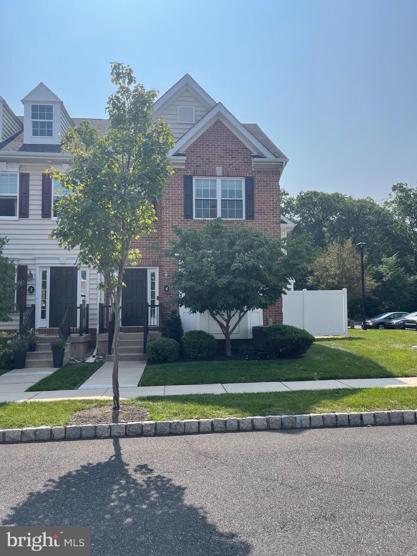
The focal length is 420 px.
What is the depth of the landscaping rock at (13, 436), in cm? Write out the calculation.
Endpoints: (5, 435), (21, 435)
True size ≈ 23.4 cm
Apparent size = 21 − 5 = 16 px
Distance = focal length × true size / apparent size = 420 × 23.4 / 16 = 614.2 cm
